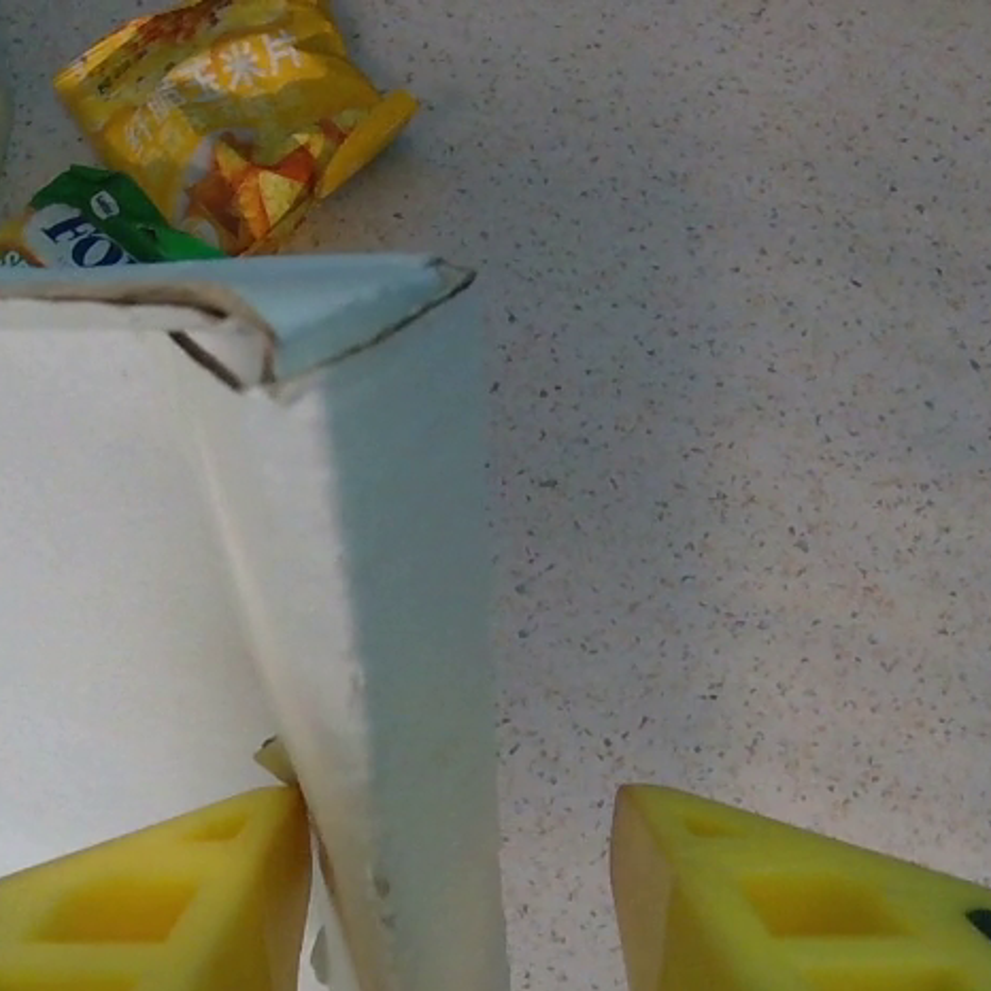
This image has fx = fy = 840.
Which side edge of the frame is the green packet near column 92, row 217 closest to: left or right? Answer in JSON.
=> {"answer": "left"}
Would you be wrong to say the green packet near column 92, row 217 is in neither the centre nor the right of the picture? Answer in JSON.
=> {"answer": "no"}
